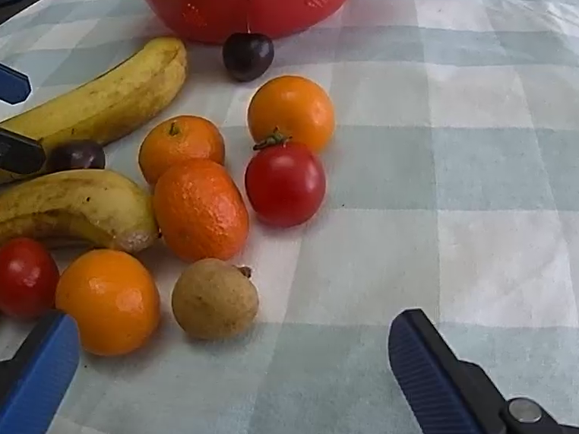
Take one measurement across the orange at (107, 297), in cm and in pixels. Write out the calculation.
Physical size ≈ 3.7 cm
Opposite edges: (79, 255), (141, 347)
Apparent size = sqrt((141 - 79)^2 + (347 - 255)^2) = 111 px
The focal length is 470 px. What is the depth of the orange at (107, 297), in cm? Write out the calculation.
Depth = focal length * physical size / apparent size = 470 * 3.7 / 111 = 15.7 cm
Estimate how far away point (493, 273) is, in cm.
14.5
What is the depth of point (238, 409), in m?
0.132
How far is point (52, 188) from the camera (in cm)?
18.6
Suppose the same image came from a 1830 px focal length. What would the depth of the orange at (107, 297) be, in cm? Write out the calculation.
Depth = focal length * physical size / apparent size = 1830 * 3.7 / 111 = 61.0 cm
